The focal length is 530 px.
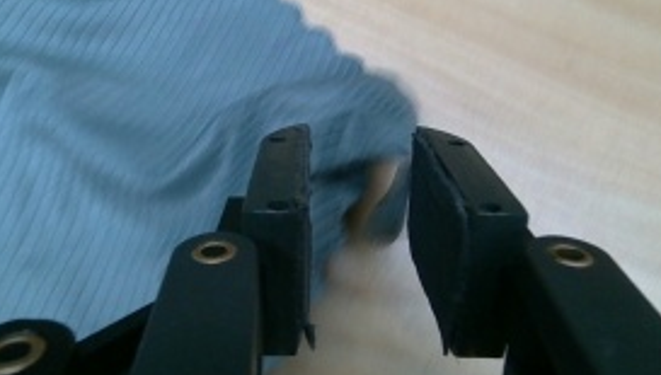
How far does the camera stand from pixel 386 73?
0.157m

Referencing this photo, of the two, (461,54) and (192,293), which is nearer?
(192,293)

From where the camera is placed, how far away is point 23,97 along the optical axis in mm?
147

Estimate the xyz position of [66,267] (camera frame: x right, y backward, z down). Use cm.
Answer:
(-6.2, -12.3, 1.9)

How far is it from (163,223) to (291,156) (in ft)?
0.157

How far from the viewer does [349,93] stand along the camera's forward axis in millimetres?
140

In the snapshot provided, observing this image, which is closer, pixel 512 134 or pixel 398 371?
pixel 398 371

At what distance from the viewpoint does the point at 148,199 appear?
0.407ft

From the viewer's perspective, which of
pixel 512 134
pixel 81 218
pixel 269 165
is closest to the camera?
pixel 269 165

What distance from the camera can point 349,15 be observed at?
164mm

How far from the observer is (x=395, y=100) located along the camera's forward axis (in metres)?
0.153

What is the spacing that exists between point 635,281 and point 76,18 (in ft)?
0.582

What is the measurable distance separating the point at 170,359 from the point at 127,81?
0.112 meters

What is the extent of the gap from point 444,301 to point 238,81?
87 mm

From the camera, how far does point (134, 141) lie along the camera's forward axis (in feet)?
0.434

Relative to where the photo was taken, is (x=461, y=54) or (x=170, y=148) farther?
(x=461, y=54)

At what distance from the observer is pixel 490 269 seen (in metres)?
0.077

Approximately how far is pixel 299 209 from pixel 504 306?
0.108 feet

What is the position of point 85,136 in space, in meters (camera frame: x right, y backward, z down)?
(-0.065, -0.138, -0.014)

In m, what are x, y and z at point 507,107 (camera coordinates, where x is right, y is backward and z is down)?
(0.052, -0.155, -0.024)

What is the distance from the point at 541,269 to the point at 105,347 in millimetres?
55

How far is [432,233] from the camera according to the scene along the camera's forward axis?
8.9 centimetres

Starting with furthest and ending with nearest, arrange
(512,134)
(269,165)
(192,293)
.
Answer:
(512,134) > (269,165) > (192,293)
